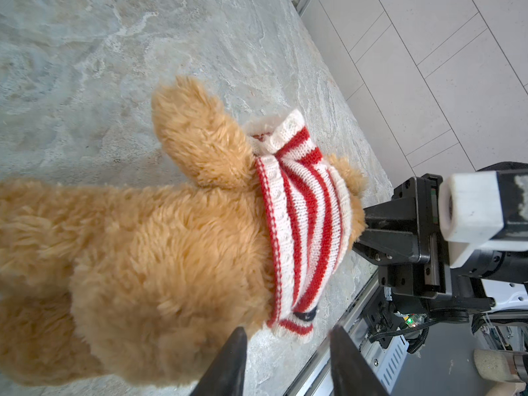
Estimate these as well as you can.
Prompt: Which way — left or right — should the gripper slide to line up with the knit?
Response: right

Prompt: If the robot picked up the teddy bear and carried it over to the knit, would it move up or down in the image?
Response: up

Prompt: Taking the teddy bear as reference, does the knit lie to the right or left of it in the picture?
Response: right

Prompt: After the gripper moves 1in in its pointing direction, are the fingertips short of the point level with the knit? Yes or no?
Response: yes

